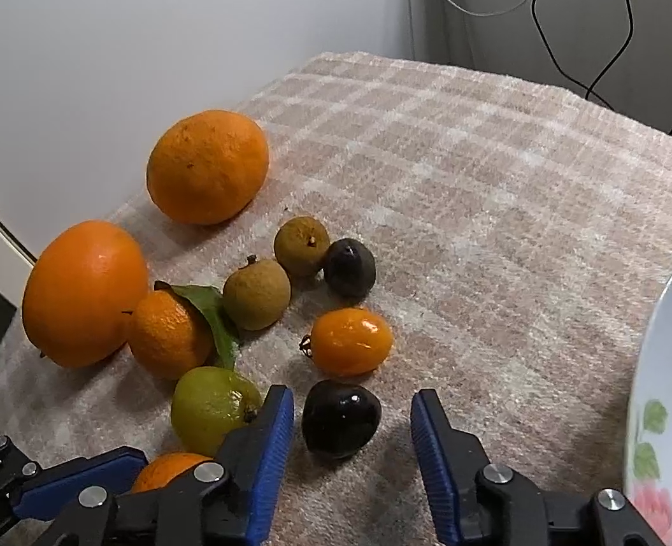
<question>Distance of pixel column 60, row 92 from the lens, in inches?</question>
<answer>8.9</answer>
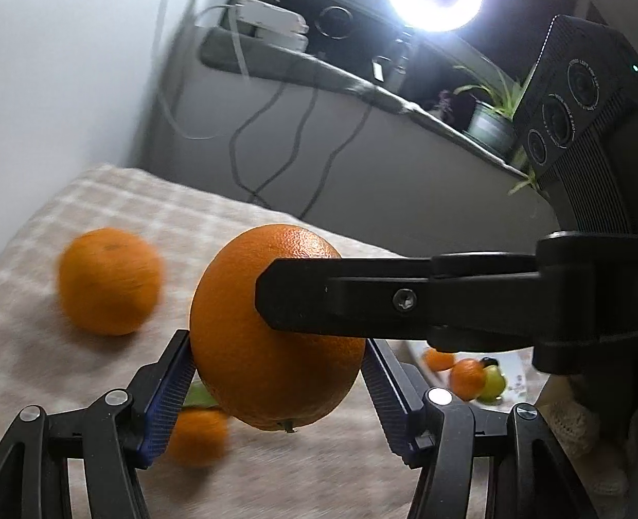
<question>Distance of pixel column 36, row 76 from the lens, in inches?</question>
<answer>5.7</answer>
